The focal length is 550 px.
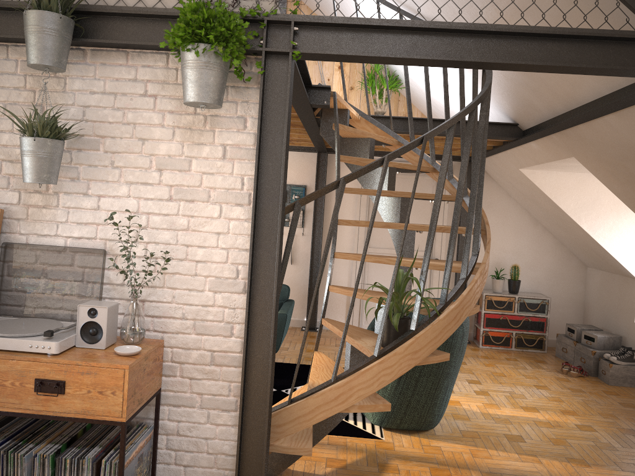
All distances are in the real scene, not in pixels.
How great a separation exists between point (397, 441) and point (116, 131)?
9.37ft

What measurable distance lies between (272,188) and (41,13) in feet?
4.14

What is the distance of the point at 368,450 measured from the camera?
3.76 metres

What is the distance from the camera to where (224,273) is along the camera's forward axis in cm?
265

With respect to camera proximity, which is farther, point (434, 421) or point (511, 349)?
point (511, 349)

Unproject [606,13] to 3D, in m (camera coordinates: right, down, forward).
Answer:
(1.43, -1.00, 2.72)

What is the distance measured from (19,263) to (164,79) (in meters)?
1.14

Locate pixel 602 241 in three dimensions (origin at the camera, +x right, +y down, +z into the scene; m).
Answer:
(3.08, 0.29, 5.94)

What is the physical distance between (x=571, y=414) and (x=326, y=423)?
2639 mm

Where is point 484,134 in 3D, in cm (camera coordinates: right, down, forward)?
(107, -51, 353)

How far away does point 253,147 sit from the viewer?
2635mm

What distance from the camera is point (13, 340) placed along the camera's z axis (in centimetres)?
227

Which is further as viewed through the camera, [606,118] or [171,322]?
[606,118]

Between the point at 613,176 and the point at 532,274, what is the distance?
127 inches

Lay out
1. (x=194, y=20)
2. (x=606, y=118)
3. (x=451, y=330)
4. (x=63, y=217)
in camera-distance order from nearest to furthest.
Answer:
(x=194, y=20)
(x=63, y=217)
(x=451, y=330)
(x=606, y=118)

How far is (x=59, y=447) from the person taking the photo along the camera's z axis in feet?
7.61

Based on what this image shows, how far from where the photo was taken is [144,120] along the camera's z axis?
8.72ft

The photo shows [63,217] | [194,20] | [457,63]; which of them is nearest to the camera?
[194,20]

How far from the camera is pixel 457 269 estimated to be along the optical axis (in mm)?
3383

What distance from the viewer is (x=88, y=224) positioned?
268 cm

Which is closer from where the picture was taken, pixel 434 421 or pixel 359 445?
pixel 359 445

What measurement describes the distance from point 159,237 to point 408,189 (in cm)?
505

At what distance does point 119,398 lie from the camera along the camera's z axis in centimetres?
221
